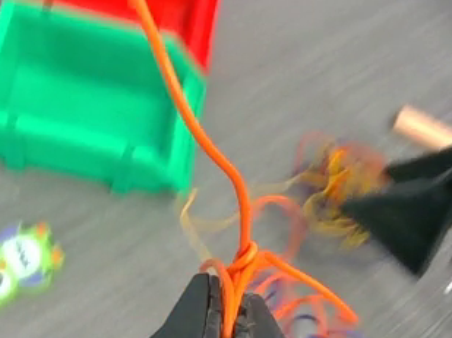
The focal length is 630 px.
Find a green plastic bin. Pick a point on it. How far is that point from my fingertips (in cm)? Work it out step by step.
Where the fingertips would meet: at (228, 295), depth ≈ 14.9 cm
Green plastic bin: at (70, 91), depth ≈ 57.8 cm
Ahead = object depth - fingertip depth = 57.8 - 14.9 = 42.9 cm
Right of the fingertips ≈ -15.3 cm
Down from the fingertips ≈ -13.4 cm
Distance = √(ahead² + right² + down²) = √(42.9² + (-15.3)² + (-13.4)²) = 47.5 cm
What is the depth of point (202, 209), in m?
0.572
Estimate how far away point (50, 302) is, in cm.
50.5
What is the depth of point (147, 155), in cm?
49.1
